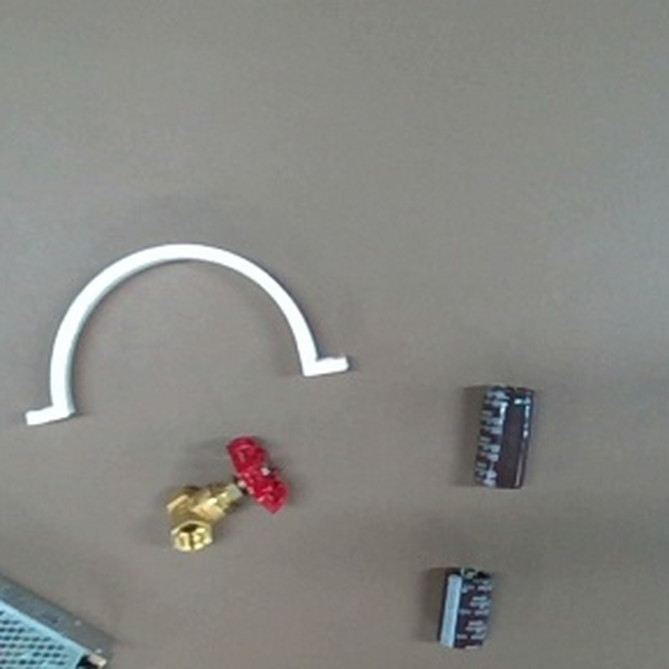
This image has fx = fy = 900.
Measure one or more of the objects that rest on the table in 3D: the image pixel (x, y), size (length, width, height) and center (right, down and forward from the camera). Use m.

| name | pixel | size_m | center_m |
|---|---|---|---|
| brass valve | [194, 513] | [0.077, 0.046, 0.046] | [-0.071, 0.099, 0.543] |

